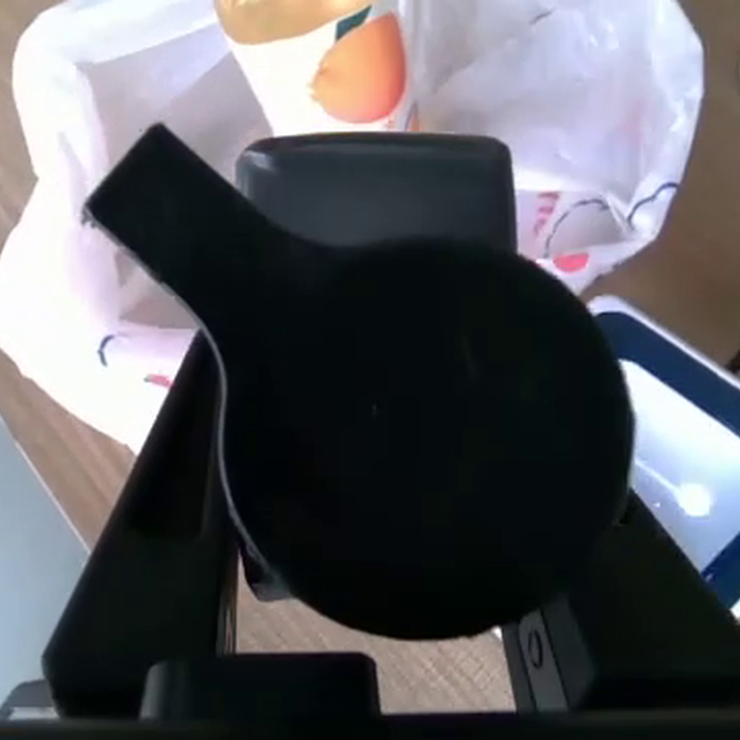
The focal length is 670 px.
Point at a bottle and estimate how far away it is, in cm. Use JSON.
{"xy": [319, 48], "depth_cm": 23.1}
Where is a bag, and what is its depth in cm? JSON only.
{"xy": [562, 75], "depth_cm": 29.9}
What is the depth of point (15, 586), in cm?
108.4
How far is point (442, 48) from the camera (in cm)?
32.4
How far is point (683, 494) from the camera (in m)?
0.20
